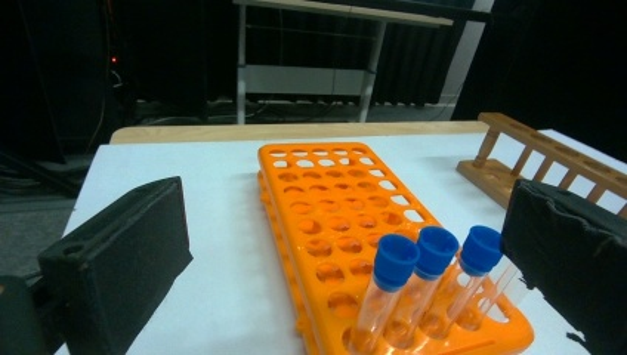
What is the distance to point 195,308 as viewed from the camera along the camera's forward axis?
0.220 meters

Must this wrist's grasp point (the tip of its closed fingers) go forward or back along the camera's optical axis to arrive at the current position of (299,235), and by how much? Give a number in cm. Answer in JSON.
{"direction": "forward", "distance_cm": 11.0}

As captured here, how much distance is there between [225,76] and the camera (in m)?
2.161

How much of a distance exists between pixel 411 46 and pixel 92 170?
250.1 cm

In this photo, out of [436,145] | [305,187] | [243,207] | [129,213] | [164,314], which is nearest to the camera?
[129,213]

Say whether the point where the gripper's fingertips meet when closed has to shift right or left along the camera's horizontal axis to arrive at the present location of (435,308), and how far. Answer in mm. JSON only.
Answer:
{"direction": "right", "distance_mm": 54}

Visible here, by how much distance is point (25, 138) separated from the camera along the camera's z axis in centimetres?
114.9

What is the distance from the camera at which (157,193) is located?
0.073 metres

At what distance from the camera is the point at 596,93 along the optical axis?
1.074m

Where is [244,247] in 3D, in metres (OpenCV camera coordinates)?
(-0.059, 0.059, 0.274)

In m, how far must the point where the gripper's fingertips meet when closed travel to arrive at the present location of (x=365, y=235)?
0.128

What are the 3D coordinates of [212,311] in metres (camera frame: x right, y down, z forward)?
(-0.070, 0.092, 0.220)

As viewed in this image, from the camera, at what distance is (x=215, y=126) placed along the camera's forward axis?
0.510 m

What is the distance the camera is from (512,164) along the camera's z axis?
48.7 cm

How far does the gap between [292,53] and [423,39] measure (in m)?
1.059

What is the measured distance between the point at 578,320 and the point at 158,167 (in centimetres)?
37.4

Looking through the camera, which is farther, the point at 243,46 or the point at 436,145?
the point at 243,46

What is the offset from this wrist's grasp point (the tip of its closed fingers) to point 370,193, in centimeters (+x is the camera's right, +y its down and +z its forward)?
(4.0, 0.6, 16.8)

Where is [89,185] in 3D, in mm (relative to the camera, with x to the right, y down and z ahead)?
(-223, 7, 317)

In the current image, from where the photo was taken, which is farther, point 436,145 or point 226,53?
point 226,53

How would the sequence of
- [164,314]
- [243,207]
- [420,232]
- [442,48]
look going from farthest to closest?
[442,48], [243,207], [164,314], [420,232]

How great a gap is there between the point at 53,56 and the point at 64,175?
44.3cm

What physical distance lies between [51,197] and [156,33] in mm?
924

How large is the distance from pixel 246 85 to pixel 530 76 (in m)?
1.329

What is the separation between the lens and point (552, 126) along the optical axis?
1.228 metres

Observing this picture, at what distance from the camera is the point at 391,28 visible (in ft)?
7.477

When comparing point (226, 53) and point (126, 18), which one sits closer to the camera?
point (126, 18)
